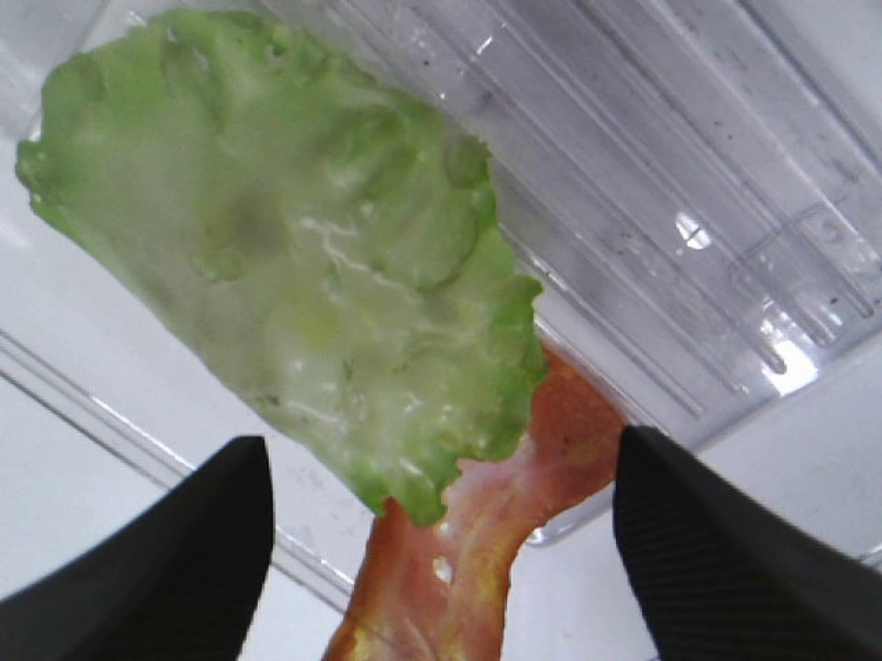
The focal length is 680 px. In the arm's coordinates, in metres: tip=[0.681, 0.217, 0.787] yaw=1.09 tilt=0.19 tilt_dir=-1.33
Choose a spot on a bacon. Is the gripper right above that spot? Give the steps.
Bacon: at (469, 552)
Where the gripper would land: (451, 409)
Gap right in the image ≈ 0.005 m
Gap up in the image ≈ -0.055 m
Image right, in the arm's axes = (cos(yaw), sin(yaw)) = (cos(1.09), sin(1.09)) = (0.462, 0.887)
Image up, in the arm's axes = (-sin(yaw), cos(yaw)) = (-0.887, 0.462)
Move = gap right * image right + gap up * image up = 0.005 * (0.462, 0.887) + (-0.055) * (-0.887, 0.462) = (0.051, -0.021) m
New position = tip + move = (0.681, 0.217) + (0.051, -0.021) = (0.732, 0.196) m
Length of the move = sqrt(0.051^2 + (-0.021)^2) = 0.055 m
Lined up (within 0.02 m)? 0.055 >= 0.02, so no
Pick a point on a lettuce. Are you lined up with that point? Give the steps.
Lettuce: at (291, 263)
Where the gripper would land: (451, 409)
Gap right in the image ≈ -0.031 m
Gap up in the image ≈ 0.031 m
Image right, in the arm's axes = (cos(yaw), sin(yaw)) = (cos(1.09), sin(1.09)) = (0.462, 0.887)
Image up, in the arm's axes = (-sin(yaw), cos(yaw)) = (-0.887, 0.462)
Move = gap right * image right + gap up * image up = -0.031 * (0.462, 0.887) + 0.031 * (-0.887, 0.462) = (-0.042, -0.013) m
New position = tip + move = (0.681, 0.217) + (-0.042, -0.013) = (0.639, 0.204) m
Length of the move = sqrt((-0.042)^2 + (-0.013)^2) = 0.044 m
Lined up (within 0.02 m)? 0.044 >= 0.02, so no
